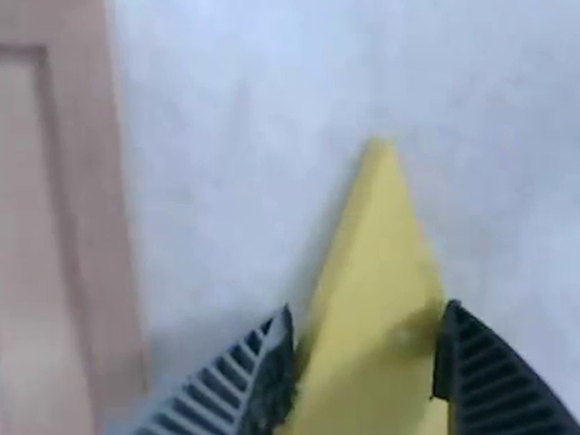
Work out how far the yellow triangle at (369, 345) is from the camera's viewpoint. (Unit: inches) Relative to the camera, the yellow triangle at (369, 345) sits at a depth of 4.6 inches.
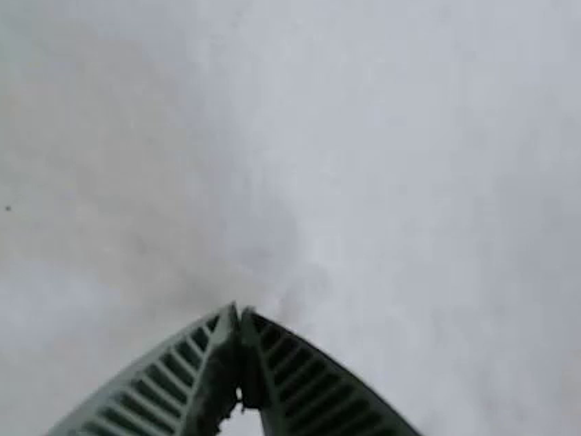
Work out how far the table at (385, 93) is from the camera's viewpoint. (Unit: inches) Relative to the camera, the table at (385, 93) sits at a depth of 4.6 inches.
